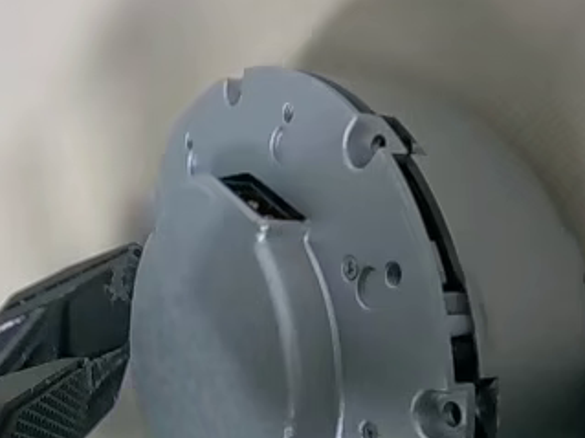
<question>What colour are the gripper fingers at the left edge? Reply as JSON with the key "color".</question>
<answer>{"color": "black"}</answer>
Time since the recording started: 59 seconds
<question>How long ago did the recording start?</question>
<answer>59 seconds</answer>
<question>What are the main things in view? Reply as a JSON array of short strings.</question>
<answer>["round metal device", "black gripper fingers", "pale background surface"]</answer>
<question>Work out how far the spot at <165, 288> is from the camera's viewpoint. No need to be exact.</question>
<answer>Approx. 12 cm.</answer>
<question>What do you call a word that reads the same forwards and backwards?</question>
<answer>A palindrome</answer>
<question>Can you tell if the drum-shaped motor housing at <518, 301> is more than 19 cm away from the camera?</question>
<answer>No.</answer>
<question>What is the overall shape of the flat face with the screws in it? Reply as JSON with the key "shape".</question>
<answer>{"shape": "round"}</answer>
